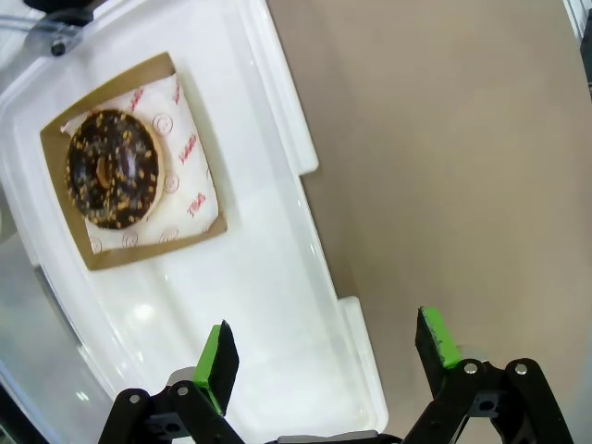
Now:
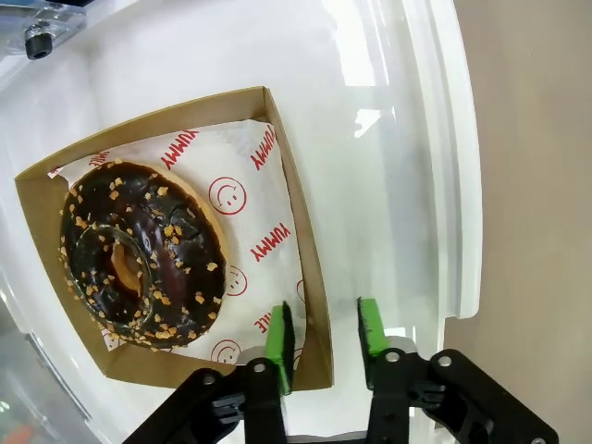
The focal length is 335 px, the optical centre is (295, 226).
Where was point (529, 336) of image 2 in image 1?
[407, 212]
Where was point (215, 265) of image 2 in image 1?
[151, 153]
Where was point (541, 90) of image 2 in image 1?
[351, 23]
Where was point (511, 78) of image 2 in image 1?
[326, 21]
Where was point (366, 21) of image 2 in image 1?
[224, 13]
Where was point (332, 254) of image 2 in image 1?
[224, 149]
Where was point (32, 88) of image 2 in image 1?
[51, 81]
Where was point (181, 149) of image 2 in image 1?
[137, 101]
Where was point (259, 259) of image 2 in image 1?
[183, 162]
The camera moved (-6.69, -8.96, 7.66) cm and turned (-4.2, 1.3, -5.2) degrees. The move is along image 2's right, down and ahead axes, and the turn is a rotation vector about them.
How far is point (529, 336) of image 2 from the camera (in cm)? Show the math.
Match in image 1: (407, 212)
Lens distortion: too large to triangulate
Depth ~ 16.6 cm
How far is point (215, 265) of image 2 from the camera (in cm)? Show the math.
Match in image 1: (151, 153)
Lens distortion: too large to triangulate
Depth ~ 13.1 cm
